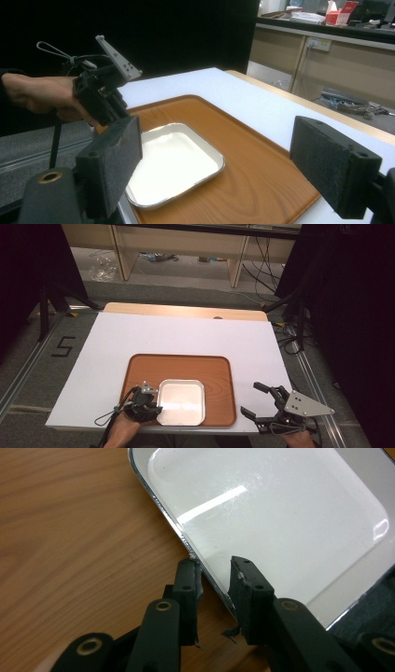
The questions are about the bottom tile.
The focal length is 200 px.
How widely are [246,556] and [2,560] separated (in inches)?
5.37

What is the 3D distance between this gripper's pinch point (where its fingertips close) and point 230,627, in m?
0.032

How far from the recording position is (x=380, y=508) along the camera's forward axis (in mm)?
150

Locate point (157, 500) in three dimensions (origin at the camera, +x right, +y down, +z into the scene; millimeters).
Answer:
(-23, -34, 115)

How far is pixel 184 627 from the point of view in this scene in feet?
0.242

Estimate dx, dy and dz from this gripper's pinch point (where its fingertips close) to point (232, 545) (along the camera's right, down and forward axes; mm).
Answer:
(12, -17, 13)

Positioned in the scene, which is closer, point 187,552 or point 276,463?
point 187,552

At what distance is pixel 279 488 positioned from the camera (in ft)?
0.468

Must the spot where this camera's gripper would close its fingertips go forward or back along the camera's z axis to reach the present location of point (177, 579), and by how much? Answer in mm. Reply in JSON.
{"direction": "back", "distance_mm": 34}

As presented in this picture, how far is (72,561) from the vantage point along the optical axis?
0.112 metres

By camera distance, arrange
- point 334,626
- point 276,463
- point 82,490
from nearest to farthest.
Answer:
point 334,626 < point 82,490 < point 276,463

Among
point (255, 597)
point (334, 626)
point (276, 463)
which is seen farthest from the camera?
point (276, 463)

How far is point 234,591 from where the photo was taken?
0.090m

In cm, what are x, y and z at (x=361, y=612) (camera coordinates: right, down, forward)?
(9.2, 3.0, 11.3)

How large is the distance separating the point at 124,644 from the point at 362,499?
0.186 m

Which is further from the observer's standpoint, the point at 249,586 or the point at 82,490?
the point at 82,490

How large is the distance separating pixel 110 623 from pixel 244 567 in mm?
76

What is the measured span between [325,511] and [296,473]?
3.4 cm

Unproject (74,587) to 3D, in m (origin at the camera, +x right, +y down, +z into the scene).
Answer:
(-0.067, 0.015, 0.109)

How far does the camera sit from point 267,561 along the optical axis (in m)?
0.127

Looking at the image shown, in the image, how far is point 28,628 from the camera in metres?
0.101

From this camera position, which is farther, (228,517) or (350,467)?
(350,467)

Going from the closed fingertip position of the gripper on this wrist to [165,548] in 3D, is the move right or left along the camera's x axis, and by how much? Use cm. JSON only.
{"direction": "left", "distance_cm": 2.9}

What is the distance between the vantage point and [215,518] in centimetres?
13.0

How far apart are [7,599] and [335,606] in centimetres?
17.5

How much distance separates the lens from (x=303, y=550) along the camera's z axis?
132mm
